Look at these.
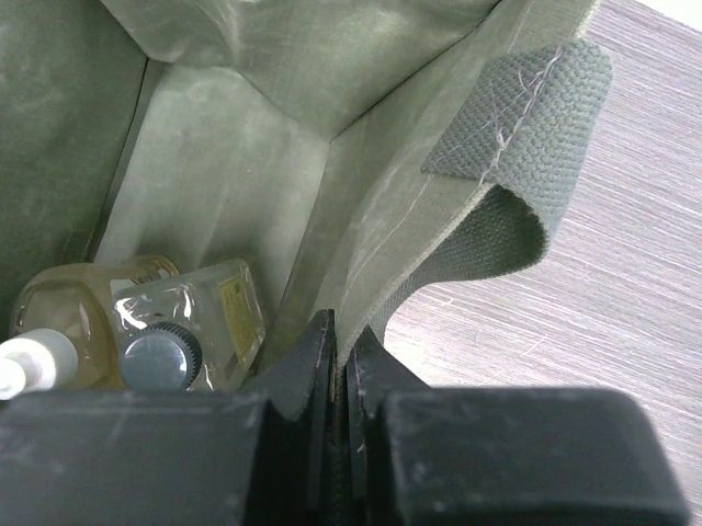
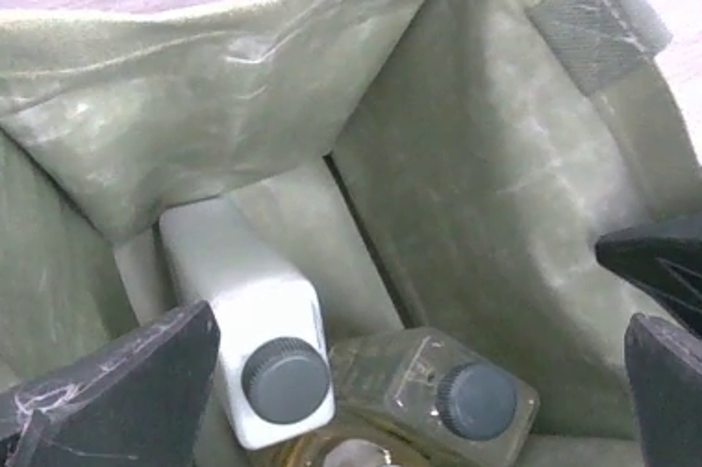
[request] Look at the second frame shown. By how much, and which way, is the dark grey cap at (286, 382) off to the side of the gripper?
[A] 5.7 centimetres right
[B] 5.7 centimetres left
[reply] [B]
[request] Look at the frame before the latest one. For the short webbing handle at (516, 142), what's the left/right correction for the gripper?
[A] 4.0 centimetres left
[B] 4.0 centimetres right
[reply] [B]
